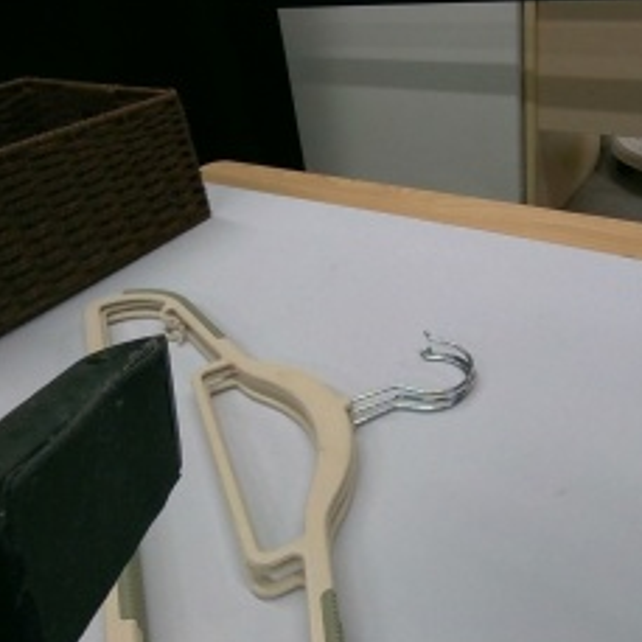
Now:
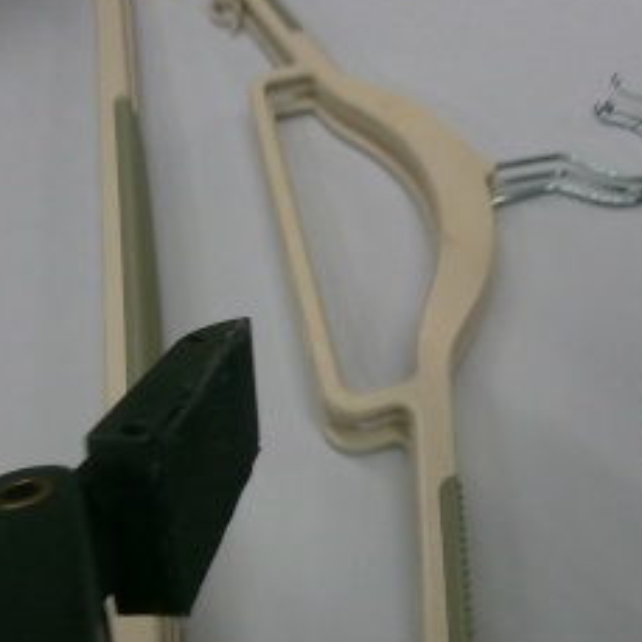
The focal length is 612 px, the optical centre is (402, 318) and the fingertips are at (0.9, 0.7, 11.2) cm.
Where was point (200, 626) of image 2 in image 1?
out of view
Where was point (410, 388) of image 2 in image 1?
[301, 541]
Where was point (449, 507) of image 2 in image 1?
[330, 612]
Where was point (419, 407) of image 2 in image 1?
[306, 552]
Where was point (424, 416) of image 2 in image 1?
[309, 555]
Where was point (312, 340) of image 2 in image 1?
[239, 526]
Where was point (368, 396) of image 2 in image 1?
[274, 552]
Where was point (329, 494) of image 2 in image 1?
[257, 631]
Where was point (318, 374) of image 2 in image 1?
[242, 545]
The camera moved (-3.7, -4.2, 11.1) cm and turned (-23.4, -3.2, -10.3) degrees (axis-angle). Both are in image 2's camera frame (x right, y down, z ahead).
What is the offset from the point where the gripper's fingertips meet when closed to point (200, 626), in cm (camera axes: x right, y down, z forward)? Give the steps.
Match in image 1: out of view, so can't triangulate
Estimated depth: about 14.9 cm
Right of the camera = (x - centre x) * depth / focal length = (200 - 402) * 14.9 / 612 = -4.9 cm
Down from the camera = (y - centre y) * depth / focal length = (626 - 318) * 14.9 / 612 = 7.5 cm
From the fingertips = (right, down, depth) - fingertips = (-4.9, 7.5, 14.9) - (0.9, 0.7, 11.2) = (-5.8, 6.8, 3.7) cm
Is that point where the fingertips would close? no
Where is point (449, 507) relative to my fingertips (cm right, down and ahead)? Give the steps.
Match in image 1: (330, 612)
Lens distortion: small
Corrected for the turn = (330, 612) rotated by (23.4, 3.2, 10.3) degrees = (345, 330)
Parallax in y = 330 - 507 = -177 px
Pixels from centre = 330 - 318 = 12 px
Depth = (focal length * move down - pixels from centre * move ahead) / parallax = (612 * (-4.2) - 12 * 11.1) / (-177) = (-2570.4 - 133.2) / (-177) = -2703.6 / (-177) = 15.3 cm
Right of the camera = (x - centre x) * depth / focal length = (449 - 402) * 15.3 / 612 = 1.2 cm
Down from the camera = (y - centre y) * depth / focal length = (507 - 318) * 15.3 / 612 = 4.7 cm
From the fingertips = (right, down, depth) - fingertips = (1.2, 4.7, 15.3) - (0.9, 0.7, 11.2) = (0.3, 4.0, 4.1) cm
Is that point where the fingertips would close? no
